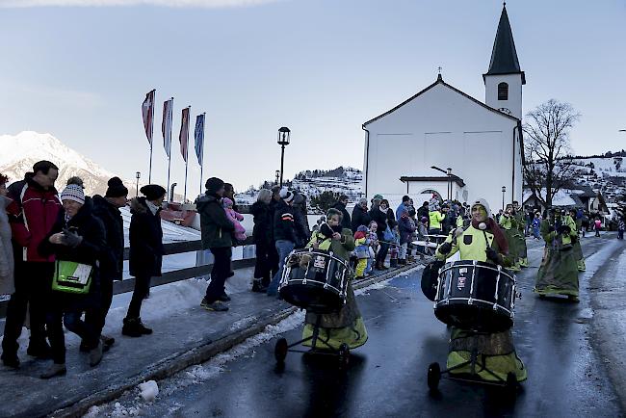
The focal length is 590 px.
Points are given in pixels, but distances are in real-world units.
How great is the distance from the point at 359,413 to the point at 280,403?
0.71 meters

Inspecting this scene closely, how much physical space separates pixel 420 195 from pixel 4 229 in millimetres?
40749

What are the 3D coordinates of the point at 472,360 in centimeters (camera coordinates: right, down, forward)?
(155, 148, 578)

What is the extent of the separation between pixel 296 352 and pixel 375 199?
947cm

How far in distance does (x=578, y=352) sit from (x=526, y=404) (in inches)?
94.7

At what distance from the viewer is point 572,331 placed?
8.51m

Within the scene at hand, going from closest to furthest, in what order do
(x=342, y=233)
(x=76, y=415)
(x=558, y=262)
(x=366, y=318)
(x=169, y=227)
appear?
1. (x=76, y=415)
2. (x=342, y=233)
3. (x=366, y=318)
4. (x=558, y=262)
5. (x=169, y=227)

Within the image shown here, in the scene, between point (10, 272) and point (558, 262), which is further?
point (558, 262)

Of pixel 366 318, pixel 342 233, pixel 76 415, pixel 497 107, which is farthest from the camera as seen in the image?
pixel 497 107

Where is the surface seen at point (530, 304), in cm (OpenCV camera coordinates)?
(401, 177, 1097)

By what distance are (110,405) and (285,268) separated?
2251 mm

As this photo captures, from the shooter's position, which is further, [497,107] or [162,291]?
[497,107]

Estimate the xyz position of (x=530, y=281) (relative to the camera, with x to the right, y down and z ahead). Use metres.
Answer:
(5.37, 1.80, 14.66)

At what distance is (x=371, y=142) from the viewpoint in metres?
56.1

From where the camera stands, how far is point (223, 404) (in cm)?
511

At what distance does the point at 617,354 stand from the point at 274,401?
4.37 m

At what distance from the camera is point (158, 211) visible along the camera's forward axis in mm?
7215

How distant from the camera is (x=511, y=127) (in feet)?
170

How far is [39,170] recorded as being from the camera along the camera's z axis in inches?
214

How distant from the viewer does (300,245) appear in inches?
399

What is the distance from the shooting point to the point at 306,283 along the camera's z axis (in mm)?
6090

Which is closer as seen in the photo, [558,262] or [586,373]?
[586,373]

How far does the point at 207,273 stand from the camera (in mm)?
10594
